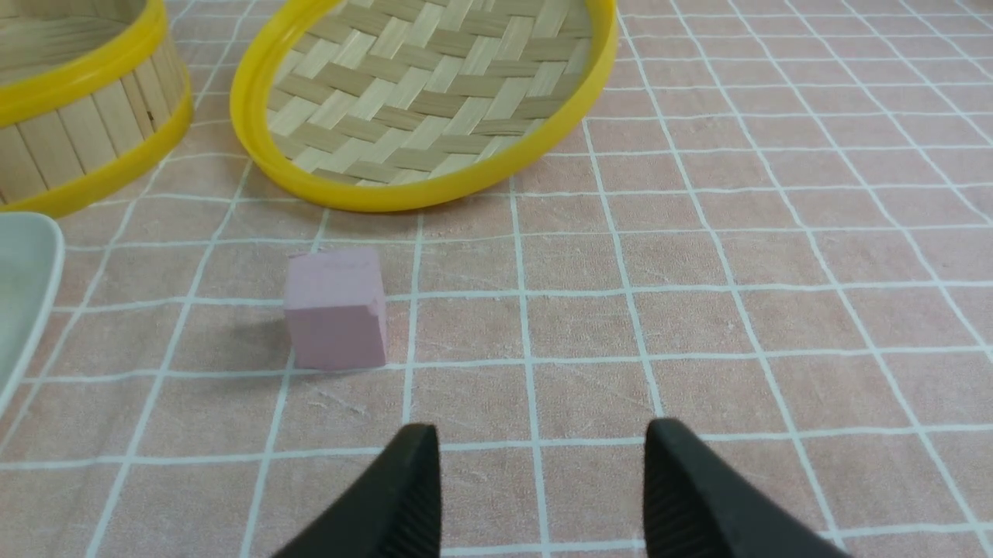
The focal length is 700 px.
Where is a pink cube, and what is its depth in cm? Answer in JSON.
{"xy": [336, 299], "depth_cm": 26.3}
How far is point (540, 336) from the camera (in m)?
0.298
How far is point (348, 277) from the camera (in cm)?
27.3
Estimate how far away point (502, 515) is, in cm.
23.7
